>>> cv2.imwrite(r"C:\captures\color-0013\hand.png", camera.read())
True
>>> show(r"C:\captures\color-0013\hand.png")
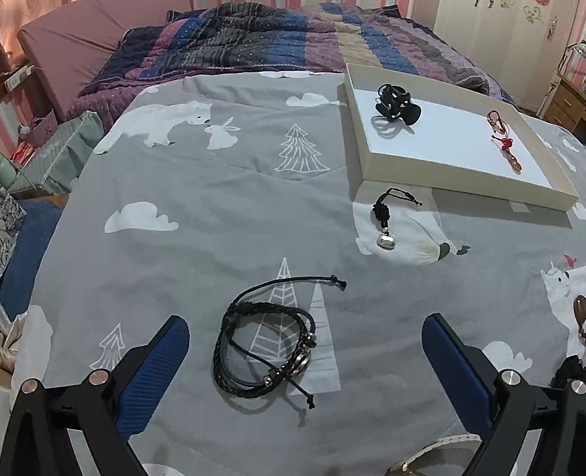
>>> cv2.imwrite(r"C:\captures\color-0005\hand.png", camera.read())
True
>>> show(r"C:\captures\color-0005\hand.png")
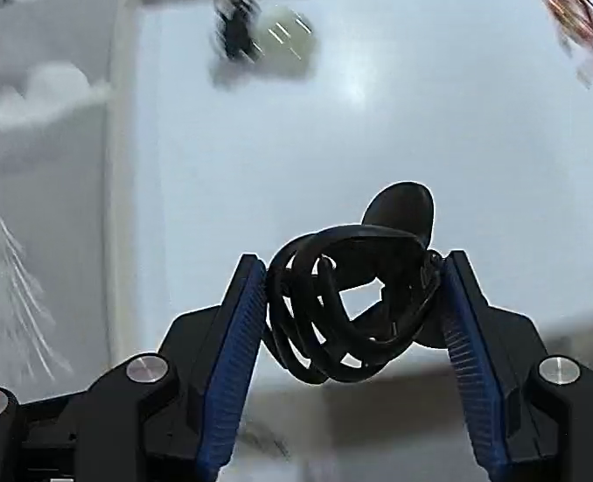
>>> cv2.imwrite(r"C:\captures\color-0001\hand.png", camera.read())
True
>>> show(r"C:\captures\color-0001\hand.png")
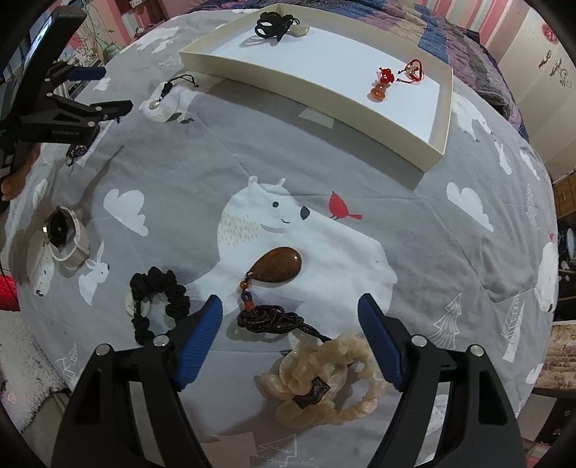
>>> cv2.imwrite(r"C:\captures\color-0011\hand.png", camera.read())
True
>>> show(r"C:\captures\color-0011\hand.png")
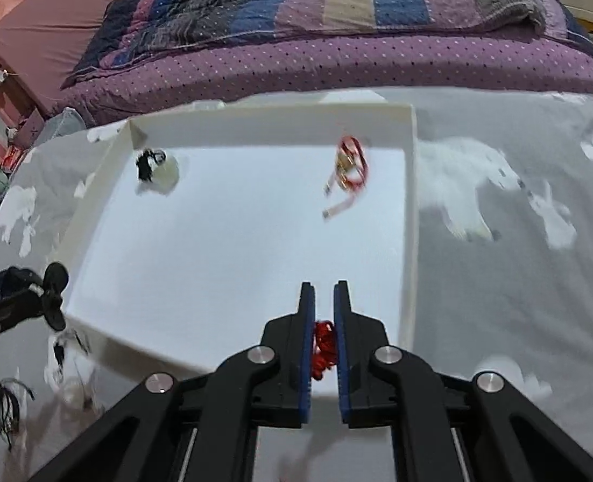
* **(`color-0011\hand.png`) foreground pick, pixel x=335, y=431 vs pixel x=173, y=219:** Pixel x=335, y=431.
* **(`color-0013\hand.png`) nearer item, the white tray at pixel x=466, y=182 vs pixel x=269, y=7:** The white tray at pixel x=466, y=182.
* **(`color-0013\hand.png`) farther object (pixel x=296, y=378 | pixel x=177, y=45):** Pixel x=177, y=45.
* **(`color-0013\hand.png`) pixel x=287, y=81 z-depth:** 15.5 inches.
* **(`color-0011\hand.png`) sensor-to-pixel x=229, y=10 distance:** 39.7 inches.
